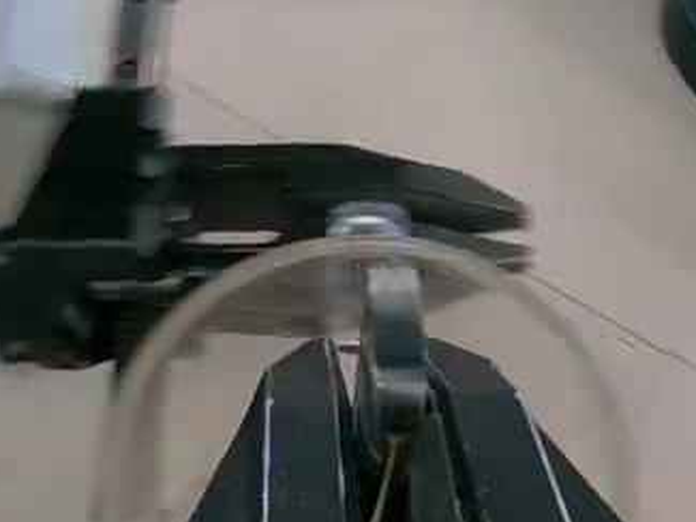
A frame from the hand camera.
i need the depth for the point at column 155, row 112 ~16.0 cm
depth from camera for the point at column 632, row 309 ~26.9 cm
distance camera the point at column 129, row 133 ~15.5 cm
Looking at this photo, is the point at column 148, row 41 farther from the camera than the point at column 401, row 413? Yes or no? yes
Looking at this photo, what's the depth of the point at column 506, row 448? ~7.2 cm
